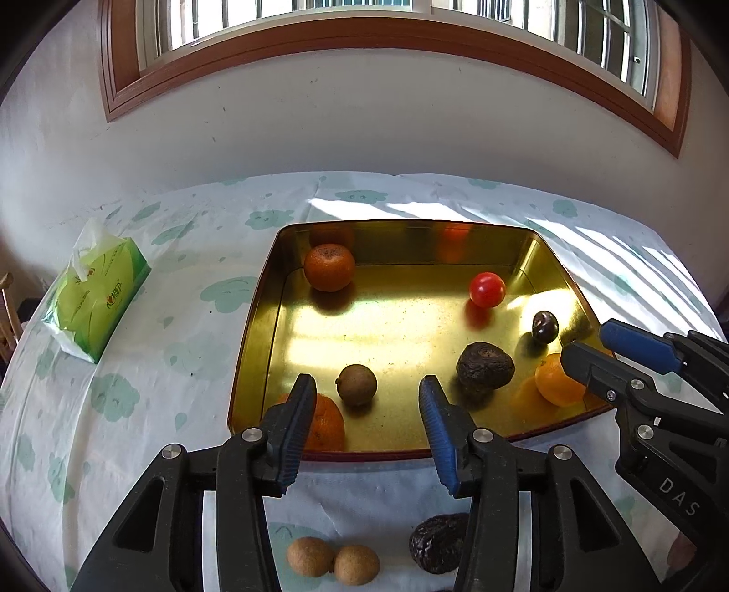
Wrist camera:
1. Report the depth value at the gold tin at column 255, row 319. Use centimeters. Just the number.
16.2
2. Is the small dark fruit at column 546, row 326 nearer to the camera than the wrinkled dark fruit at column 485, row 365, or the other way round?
wrinkled dark fruit
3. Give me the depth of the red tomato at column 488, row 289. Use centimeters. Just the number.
20.6
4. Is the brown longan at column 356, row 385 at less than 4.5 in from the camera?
No.
